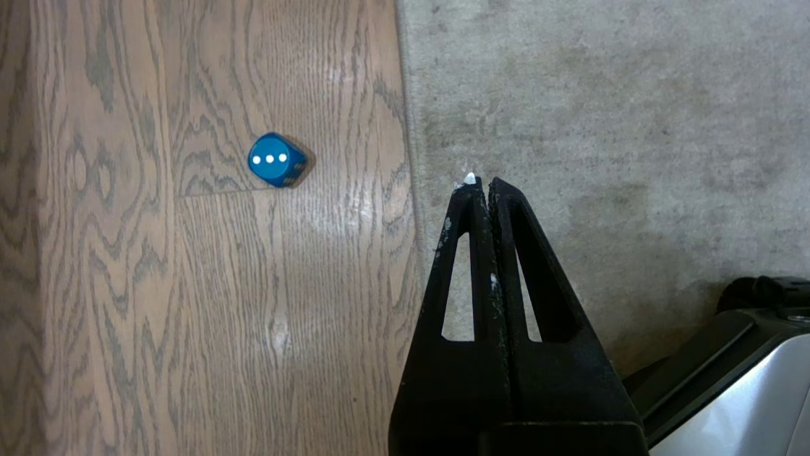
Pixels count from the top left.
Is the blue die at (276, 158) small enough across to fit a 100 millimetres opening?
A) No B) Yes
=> B) Yes
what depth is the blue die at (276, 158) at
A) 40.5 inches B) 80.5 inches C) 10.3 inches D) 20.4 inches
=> D) 20.4 inches
